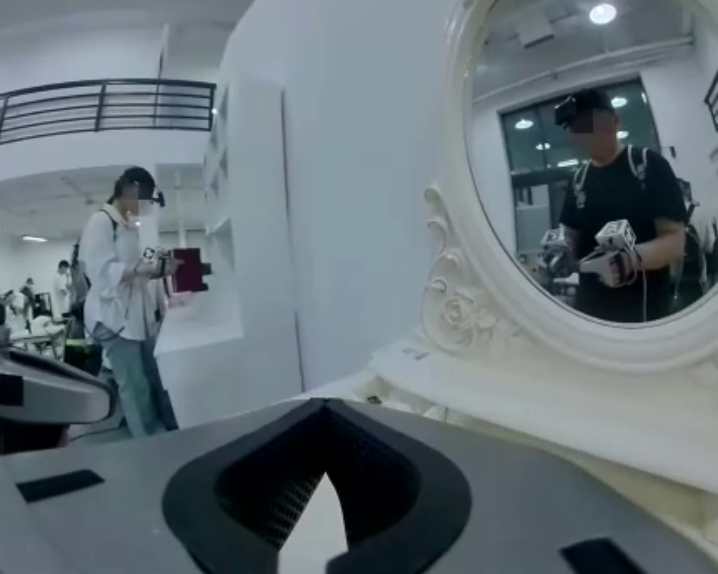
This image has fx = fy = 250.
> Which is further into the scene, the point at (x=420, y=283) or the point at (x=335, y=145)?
Looks like the point at (x=335, y=145).
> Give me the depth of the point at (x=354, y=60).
I'd say 0.570 meters.
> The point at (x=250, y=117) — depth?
The depth is 0.878 meters.
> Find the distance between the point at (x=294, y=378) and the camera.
I'd estimate 1.118 meters.
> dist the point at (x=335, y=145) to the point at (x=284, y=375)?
Looks like 0.960 meters.
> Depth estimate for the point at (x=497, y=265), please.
It's roughly 0.376 meters from the lens.
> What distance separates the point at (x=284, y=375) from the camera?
That's 1.087 meters.
